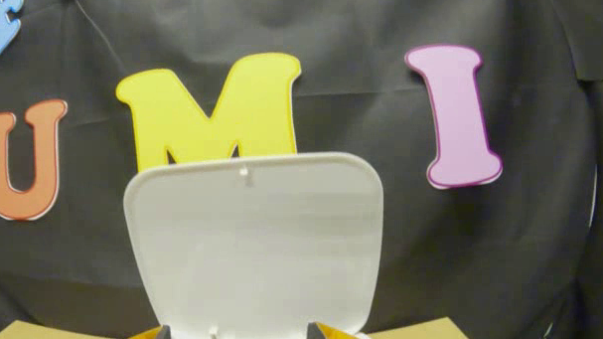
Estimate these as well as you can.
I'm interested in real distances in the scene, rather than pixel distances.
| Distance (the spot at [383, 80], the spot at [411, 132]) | 120 millimeters |
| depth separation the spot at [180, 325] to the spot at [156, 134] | 303 millimeters |
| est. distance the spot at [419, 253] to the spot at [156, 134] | 565 millimeters |
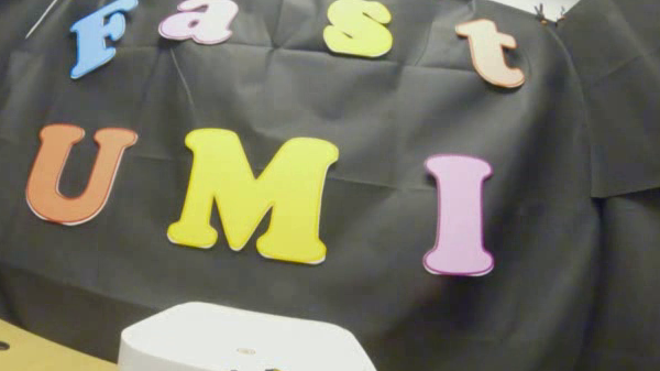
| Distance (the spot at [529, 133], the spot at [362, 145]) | 451 millimeters |
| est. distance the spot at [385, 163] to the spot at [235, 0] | 747 millimeters |
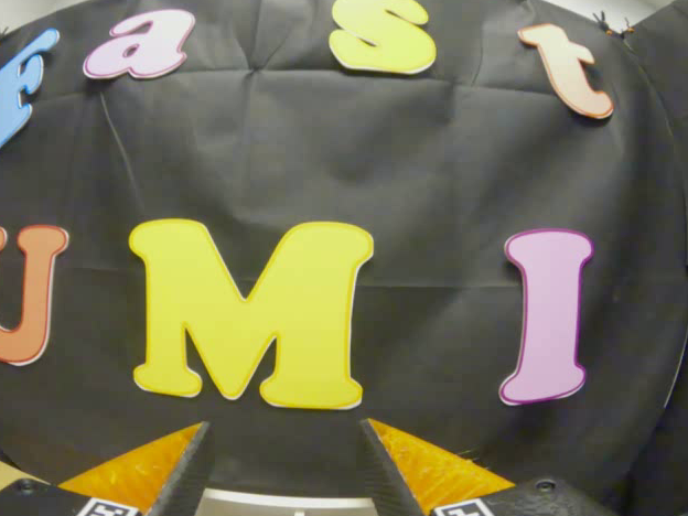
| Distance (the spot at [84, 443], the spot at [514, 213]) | 841 millimeters |
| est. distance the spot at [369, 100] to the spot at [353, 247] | 270 millimeters |
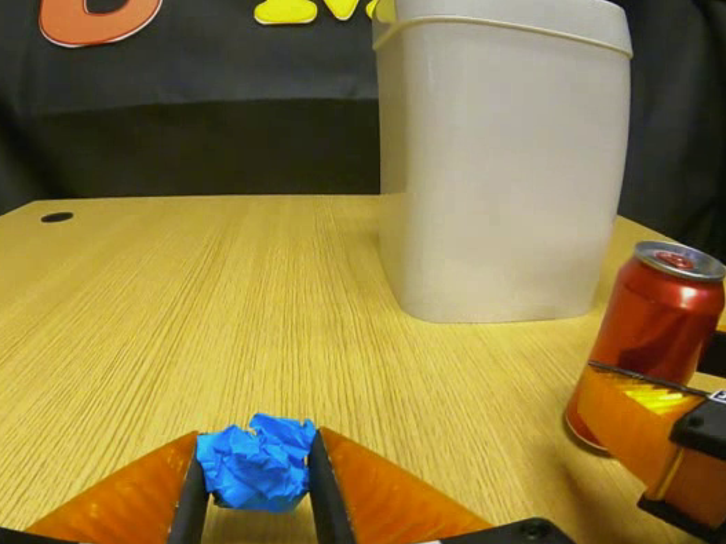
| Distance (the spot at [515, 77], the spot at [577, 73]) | 49 millimeters |
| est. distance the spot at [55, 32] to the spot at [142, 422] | 735 millimeters |
